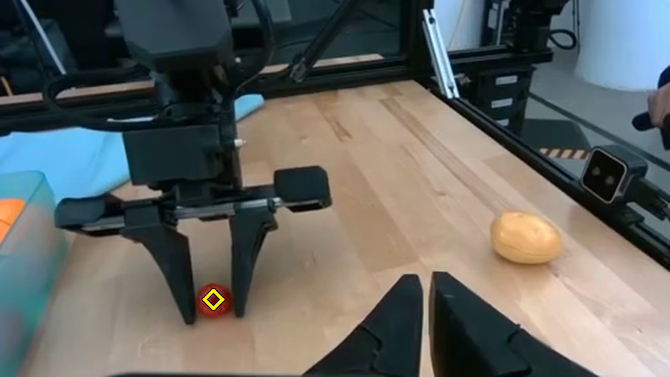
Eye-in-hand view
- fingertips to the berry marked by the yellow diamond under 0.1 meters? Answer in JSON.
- {"result": false}
